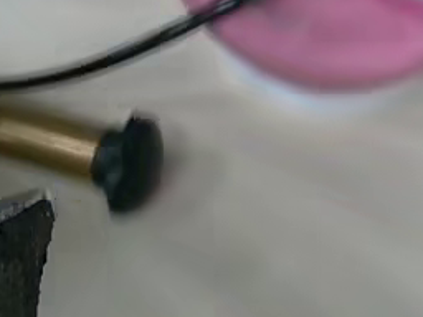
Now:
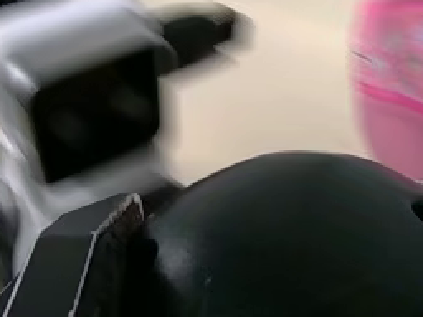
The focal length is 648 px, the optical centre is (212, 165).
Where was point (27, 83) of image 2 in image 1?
out of view
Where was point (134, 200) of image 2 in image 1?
on the gripper
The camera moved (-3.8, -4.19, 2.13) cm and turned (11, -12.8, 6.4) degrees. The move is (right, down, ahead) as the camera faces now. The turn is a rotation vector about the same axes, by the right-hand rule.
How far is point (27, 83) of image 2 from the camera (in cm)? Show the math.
In image 1: out of view, so can't triangulate
Depth ~ 16.7 cm
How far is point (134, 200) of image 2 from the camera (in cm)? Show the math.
In image 1: it moves with the camera, so can't triangulate
Depth ~ 9.3 cm
